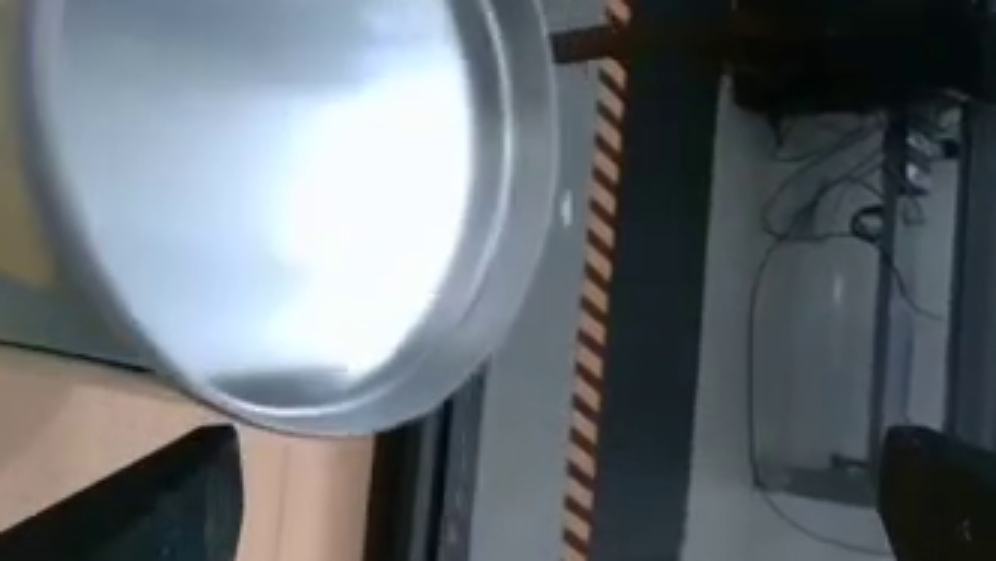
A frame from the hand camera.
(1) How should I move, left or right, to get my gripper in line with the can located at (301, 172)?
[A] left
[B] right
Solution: [A]
